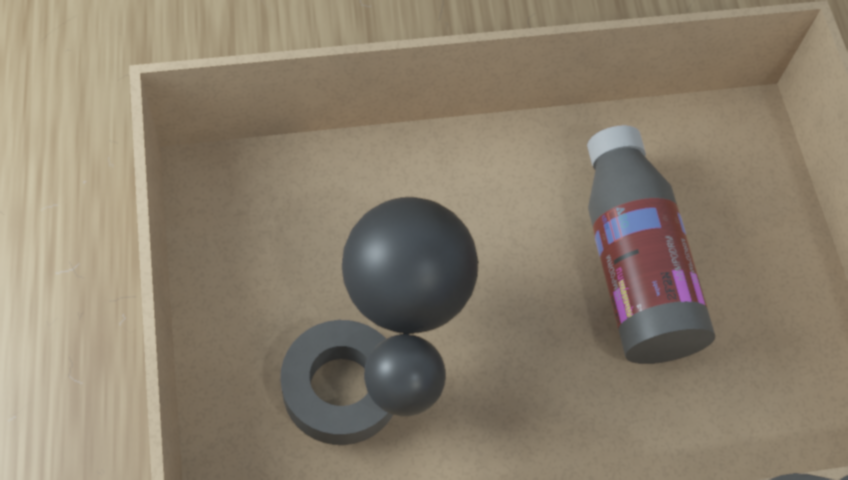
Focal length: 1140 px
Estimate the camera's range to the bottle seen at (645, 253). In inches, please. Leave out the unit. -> 22.9
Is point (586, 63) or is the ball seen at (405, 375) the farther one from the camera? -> point (586, 63)
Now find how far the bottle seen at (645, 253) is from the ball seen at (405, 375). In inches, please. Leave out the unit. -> 5.6
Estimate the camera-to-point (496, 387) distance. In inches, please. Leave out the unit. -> 23.3
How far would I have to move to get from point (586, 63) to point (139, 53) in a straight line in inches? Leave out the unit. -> 10.4
